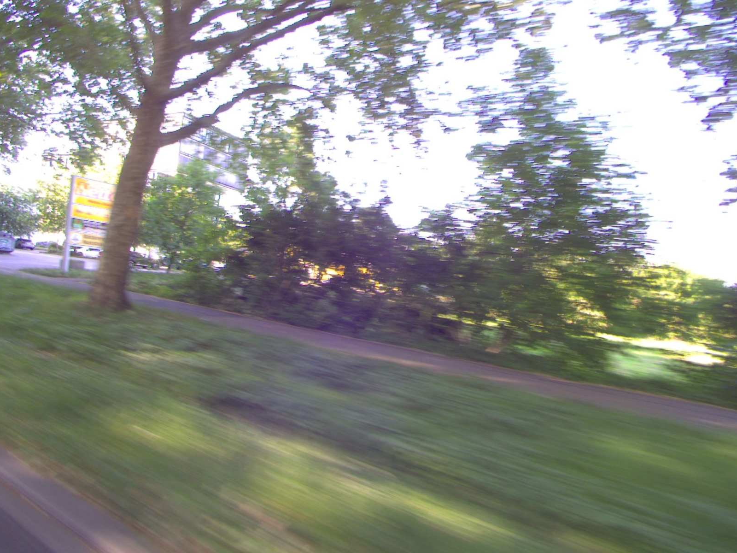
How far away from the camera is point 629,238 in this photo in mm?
9969

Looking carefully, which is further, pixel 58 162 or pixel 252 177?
pixel 58 162

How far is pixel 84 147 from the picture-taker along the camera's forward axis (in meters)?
25.3

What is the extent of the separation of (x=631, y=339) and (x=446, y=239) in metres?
5.32

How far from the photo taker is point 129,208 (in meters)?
10.0

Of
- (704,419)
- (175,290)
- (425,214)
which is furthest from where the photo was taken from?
(175,290)

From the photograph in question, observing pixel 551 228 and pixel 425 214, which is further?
pixel 425 214

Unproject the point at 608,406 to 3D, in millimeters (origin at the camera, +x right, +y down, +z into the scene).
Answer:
(3638, 1892, 6896)

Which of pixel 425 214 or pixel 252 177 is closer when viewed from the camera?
pixel 425 214

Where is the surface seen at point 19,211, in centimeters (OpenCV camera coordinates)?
(-4771, -853, 6158)

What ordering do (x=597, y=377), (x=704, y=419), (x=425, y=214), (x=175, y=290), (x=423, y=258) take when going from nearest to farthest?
1. (x=704, y=419)
2. (x=597, y=377)
3. (x=423, y=258)
4. (x=425, y=214)
5. (x=175, y=290)

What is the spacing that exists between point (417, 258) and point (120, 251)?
863 cm

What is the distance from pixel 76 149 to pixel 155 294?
14.7 metres

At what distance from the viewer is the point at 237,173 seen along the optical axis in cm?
1760

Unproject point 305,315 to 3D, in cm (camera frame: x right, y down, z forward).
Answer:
(-197, 120, 1423)

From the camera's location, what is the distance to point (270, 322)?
13.1m

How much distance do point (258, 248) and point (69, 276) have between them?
34.3 feet

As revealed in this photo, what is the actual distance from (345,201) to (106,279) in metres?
8.47

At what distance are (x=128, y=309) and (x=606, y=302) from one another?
39.9 feet

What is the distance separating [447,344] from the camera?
466 inches

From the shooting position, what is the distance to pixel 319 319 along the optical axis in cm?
1278

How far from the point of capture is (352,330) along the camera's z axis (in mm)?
13796

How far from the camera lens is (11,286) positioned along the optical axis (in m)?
12.7
